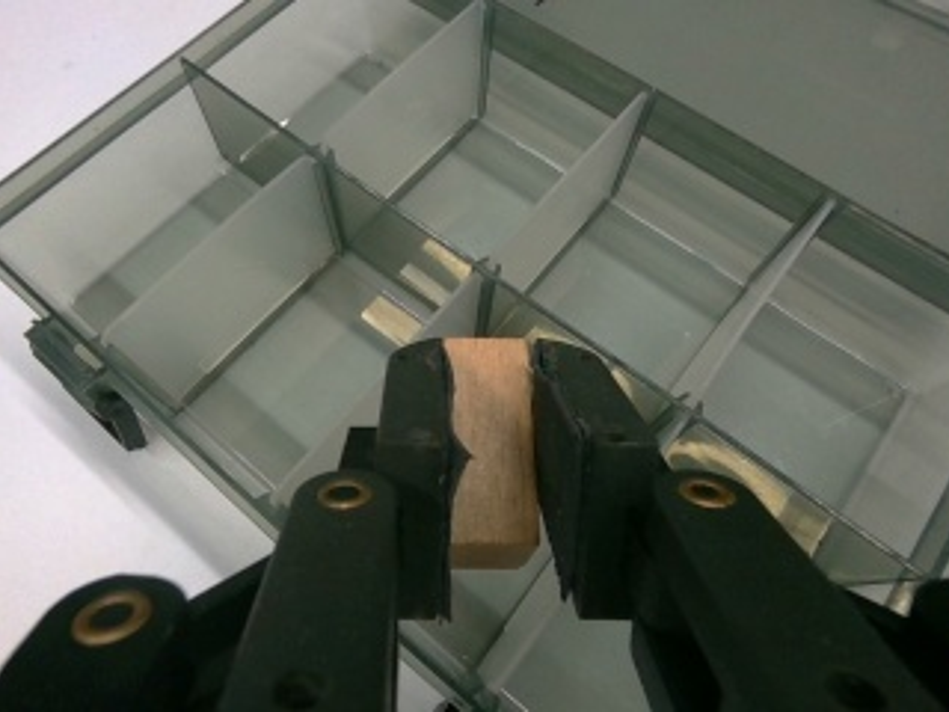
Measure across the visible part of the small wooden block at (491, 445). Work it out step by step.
Actual size ≈ 3.4 cm
Edge pixels: (487, 340), (496, 569)
Size in pixels = √((496 - 487)² + (569 - 340)²) = 229 px
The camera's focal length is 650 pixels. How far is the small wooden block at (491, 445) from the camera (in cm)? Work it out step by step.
Depth = focal length · actual size / size in pixels = 650 · 3.4 / 229 = 9.7 cm
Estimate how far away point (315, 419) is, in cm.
16.3
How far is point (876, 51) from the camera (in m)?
0.21
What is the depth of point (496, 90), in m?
0.19
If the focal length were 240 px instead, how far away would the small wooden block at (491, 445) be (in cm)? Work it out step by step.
Depth = focal length · actual size / size in pixels = 240 · 3.4 / 229 = 3.6 cm
